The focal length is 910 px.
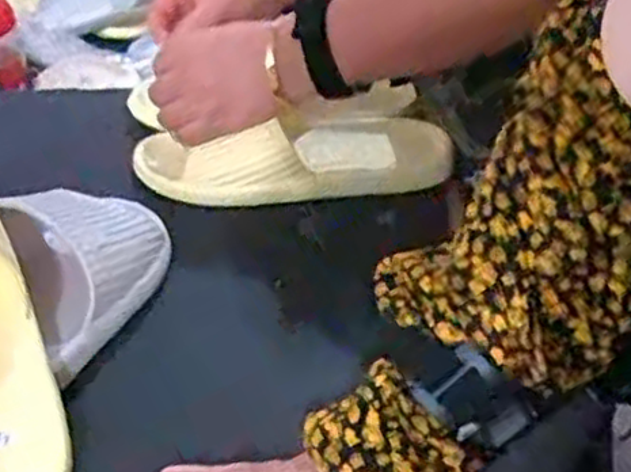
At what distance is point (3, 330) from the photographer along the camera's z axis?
1.720 ft

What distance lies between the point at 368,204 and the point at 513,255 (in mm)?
326

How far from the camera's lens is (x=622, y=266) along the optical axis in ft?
1.296

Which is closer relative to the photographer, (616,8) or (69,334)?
(616,8)

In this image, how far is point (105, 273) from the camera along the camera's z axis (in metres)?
0.581

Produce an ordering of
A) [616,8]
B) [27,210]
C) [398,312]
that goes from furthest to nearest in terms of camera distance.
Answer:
[27,210] > [398,312] > [616,8]

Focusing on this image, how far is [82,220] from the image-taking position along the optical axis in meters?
0.600

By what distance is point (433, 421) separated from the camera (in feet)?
1.361

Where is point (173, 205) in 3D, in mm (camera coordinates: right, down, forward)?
(-110, -24, 696)

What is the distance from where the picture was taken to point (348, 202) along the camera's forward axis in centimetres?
71.6

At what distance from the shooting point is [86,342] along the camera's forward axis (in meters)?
0.553

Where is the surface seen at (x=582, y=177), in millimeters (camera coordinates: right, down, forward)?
(106, -23, 378)

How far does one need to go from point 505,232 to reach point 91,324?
0.920ft

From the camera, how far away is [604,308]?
402mm

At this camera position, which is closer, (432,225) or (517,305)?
(517,305)

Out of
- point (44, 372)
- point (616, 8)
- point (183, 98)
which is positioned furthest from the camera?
point (183, 98)

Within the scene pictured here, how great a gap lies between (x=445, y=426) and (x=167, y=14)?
0.490m

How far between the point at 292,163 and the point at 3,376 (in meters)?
0.305

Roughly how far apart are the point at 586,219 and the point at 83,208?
1.192ft

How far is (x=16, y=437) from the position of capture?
0.472m

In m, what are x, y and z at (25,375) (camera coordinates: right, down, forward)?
(-0.168, 0.080, 0.508)

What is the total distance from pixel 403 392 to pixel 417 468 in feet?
0.114

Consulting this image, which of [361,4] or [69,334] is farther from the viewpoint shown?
[361,4]
